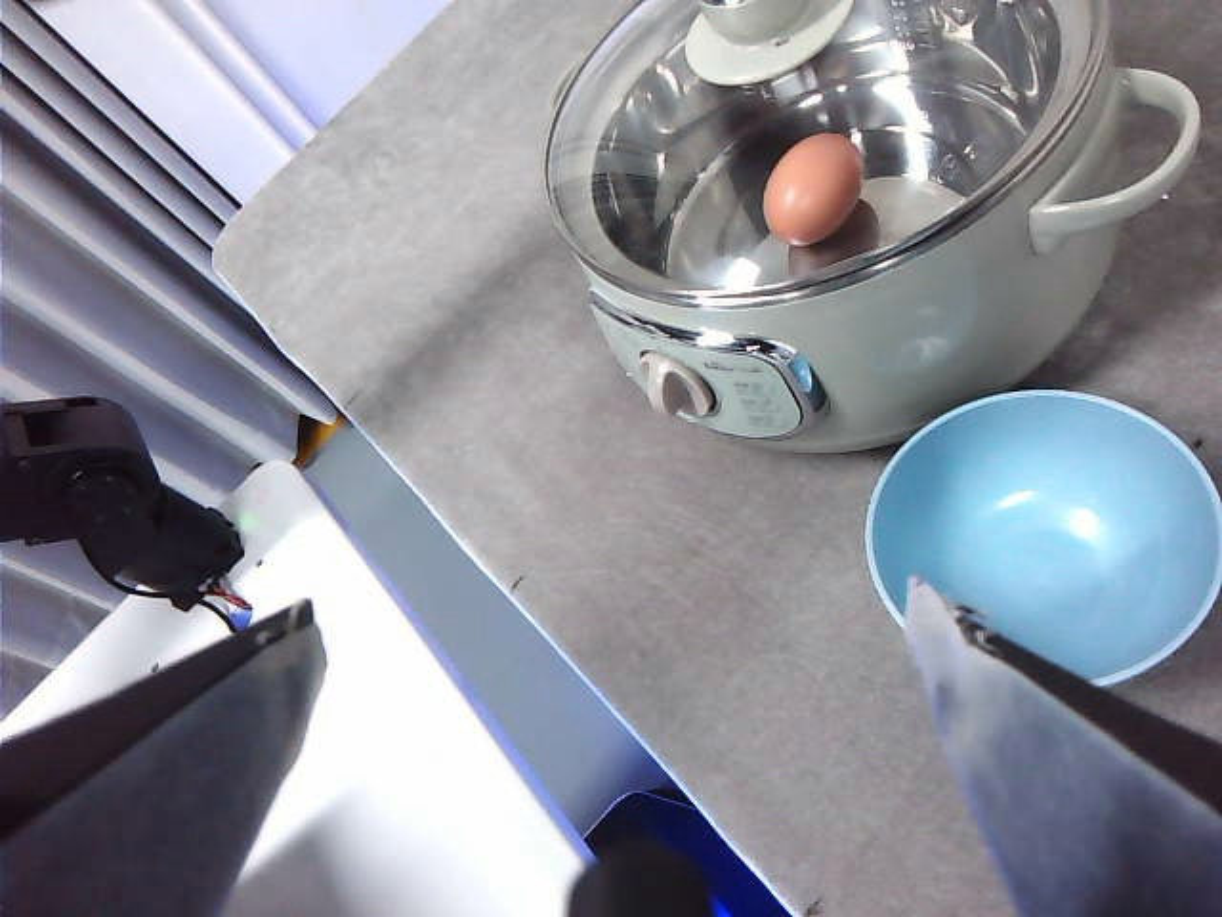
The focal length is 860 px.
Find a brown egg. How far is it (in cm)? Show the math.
Pixel: (812, 190)
Opposite edges: (781, 157), (845, 221)
Size in the image = sqrt((845 - 781)**2 + (221 - 157)**2) = 91 px
Actual size ~ 4.3 cm
Depth = focal length * actual size / size in the image = 860 * 4.3 / 91 = 40.6 cm
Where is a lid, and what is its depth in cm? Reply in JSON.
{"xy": [951, 94], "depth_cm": 42.2}
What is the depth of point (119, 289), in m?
1.395
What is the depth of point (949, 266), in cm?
30.9
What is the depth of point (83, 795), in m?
0.079
